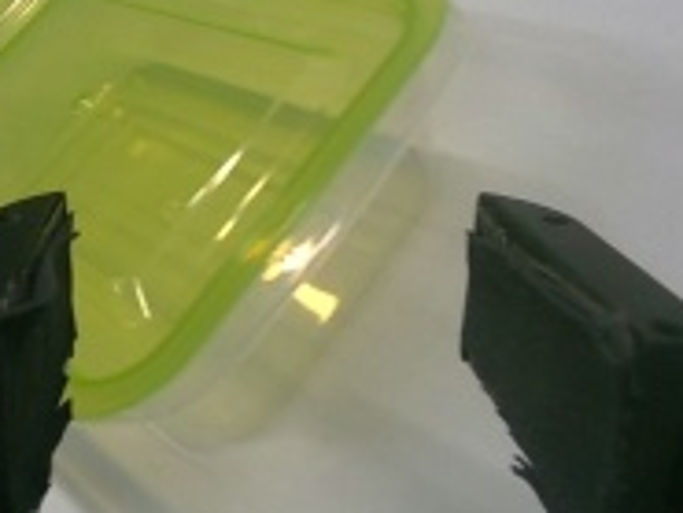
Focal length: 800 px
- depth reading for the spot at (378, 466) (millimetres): 161
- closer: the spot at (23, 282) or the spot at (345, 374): spot at (23, 282)
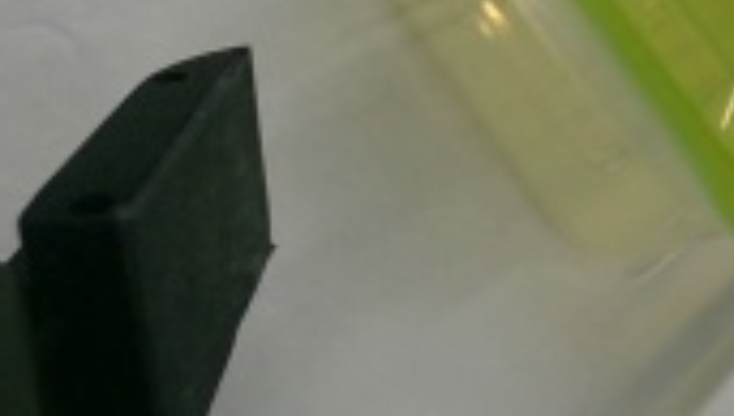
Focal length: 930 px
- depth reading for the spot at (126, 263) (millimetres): 74
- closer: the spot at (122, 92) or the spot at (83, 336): spot at (83, 336)
